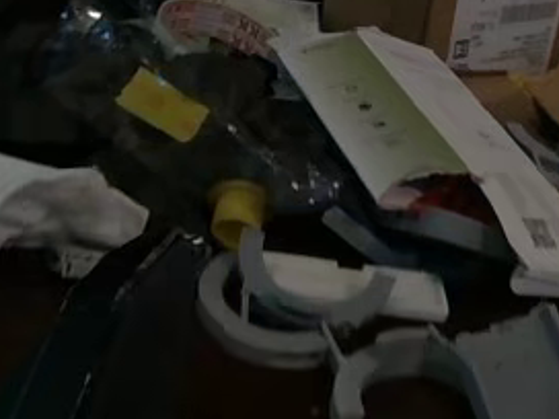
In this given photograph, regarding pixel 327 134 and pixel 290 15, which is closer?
pixel 327 134

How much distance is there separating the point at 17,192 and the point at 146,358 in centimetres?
25.5

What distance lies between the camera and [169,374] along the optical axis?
0.099 metres

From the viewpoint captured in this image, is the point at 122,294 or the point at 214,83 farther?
the point at 214,83

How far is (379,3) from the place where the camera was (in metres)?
0.543

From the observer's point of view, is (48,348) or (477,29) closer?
(48,348)

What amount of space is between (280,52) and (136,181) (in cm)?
12.3

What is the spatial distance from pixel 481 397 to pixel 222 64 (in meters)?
0.179

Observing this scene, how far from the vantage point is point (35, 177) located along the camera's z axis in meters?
0.333

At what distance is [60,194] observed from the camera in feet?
1.101

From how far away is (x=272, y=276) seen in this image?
358 mm

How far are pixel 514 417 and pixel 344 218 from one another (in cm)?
11.2

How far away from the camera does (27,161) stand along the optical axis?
0.337 metres

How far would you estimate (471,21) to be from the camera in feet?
1.695

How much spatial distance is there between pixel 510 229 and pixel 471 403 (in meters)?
0.075

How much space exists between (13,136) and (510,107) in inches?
10.58

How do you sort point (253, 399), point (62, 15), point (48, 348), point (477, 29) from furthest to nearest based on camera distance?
point (477, 29)
point (62, 15)
point (253, 399)
point (48, 348)

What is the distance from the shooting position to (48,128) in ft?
1.156

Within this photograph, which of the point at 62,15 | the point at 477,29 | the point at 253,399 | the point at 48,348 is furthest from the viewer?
the point at 477,29

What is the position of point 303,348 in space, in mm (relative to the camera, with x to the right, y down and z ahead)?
(10, 51, 324)

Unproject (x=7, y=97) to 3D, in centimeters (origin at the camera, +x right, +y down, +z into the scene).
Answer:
(-11.1, -4.7, 35.7)

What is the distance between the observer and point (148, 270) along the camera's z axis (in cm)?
9.6

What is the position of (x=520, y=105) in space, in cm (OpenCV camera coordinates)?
(13.9, -6.0, 46.8)
